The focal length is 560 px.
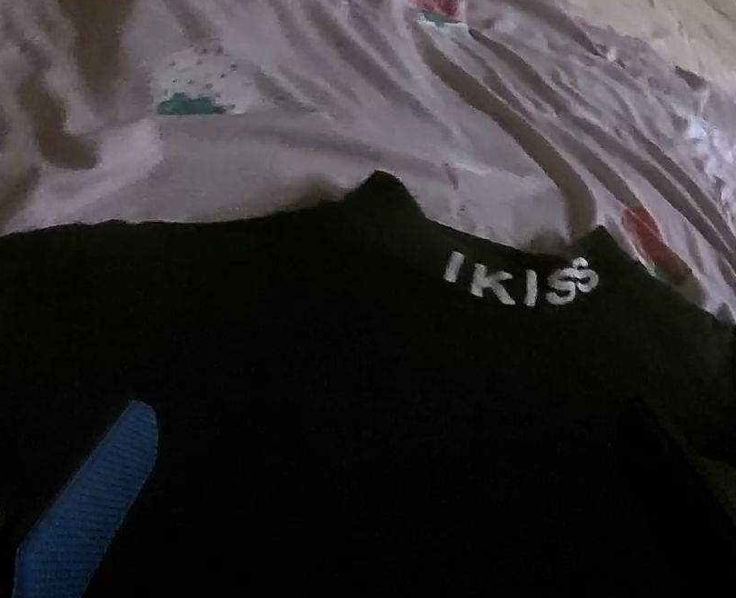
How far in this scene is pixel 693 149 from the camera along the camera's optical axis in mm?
423

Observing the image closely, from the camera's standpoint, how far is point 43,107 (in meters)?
0.244

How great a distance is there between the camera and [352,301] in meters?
0.225

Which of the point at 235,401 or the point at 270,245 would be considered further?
the point at 270,245

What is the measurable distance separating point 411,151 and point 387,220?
2.58 inches

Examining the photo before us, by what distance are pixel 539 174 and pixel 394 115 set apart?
0.096m

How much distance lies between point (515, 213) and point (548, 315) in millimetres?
75

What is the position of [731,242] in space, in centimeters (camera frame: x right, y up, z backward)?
(27.4, 3.7, -35.7)

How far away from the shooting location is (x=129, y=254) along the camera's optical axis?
0.205 metres

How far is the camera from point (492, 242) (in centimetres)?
27.9

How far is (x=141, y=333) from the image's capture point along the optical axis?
191mm

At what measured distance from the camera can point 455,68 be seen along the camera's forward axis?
376mm

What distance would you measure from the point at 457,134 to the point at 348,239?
133mm

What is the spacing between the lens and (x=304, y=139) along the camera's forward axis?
0.271 metres

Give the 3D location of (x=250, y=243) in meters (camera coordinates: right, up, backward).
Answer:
(-0.049, 0.023, -0.227)

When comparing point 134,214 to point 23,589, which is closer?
point 23,589

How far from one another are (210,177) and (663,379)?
244mm

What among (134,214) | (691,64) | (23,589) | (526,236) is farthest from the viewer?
(691,64)

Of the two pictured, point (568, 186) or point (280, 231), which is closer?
point (280, 231)

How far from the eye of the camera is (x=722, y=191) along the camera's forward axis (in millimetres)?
395

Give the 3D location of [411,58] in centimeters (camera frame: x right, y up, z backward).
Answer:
(3.0, 16.8, -36.6)

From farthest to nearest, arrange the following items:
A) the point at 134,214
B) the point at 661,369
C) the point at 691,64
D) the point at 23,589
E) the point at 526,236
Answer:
the point at 691,64 → the point at 526,236 → the point at 661,369 → the point at 134,214 → the point at 23,589
